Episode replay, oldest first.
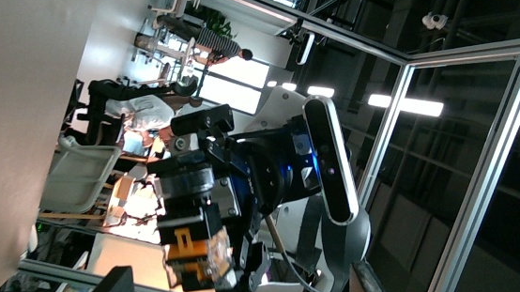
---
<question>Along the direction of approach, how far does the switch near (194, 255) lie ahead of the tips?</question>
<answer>~2.4 inches</answer>
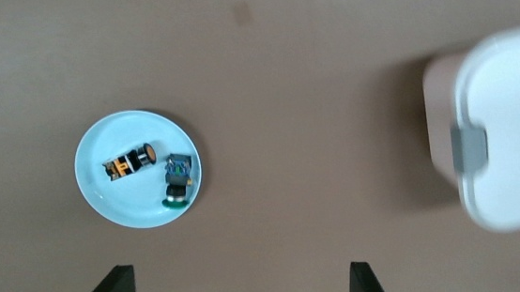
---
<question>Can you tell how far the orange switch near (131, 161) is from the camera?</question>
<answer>~20.6 inches</answer>
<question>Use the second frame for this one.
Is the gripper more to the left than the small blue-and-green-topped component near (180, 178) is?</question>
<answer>no</answer>
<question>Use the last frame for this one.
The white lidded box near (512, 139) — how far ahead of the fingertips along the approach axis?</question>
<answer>~10.2 inches</answer>
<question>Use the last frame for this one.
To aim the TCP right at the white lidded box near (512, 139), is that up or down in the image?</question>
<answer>up</answer>
